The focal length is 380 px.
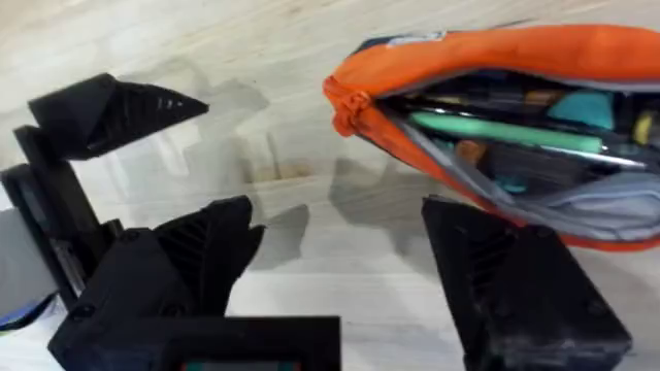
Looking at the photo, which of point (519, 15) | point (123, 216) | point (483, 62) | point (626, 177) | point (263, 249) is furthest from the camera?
point (123, 216)

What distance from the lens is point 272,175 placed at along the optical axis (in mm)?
360

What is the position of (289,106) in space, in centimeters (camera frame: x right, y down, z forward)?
(-4.1, -6.7, 34.4)

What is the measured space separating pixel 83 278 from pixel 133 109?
113 mm

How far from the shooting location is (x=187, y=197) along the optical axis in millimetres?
406

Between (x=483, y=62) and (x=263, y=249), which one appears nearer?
(x=483, y=62)

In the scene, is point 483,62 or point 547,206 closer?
point 483,62

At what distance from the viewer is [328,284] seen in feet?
1.151

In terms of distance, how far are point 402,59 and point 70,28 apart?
1.394 feet

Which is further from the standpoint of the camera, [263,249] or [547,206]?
[263,249]

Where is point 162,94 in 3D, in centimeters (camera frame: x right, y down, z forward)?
(-11.9, -6.0, 26.1)

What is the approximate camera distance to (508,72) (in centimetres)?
25.1

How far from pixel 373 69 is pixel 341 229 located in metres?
0.153

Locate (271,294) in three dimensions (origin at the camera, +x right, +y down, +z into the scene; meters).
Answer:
(-0.063, 0.114, 0.377)

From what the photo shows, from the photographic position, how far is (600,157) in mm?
227

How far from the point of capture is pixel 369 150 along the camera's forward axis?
0.320 m

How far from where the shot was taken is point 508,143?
0.248m

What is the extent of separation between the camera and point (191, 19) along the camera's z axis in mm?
375

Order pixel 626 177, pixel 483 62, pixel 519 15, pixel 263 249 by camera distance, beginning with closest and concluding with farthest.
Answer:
pixel 483 62 → pixel 626 177 → pixel 519 15 → pixel 263 249

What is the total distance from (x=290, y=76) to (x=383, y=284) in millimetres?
203

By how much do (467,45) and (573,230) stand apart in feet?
0.391

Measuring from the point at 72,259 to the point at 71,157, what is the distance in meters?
0.065

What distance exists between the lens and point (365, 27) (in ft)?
1.012
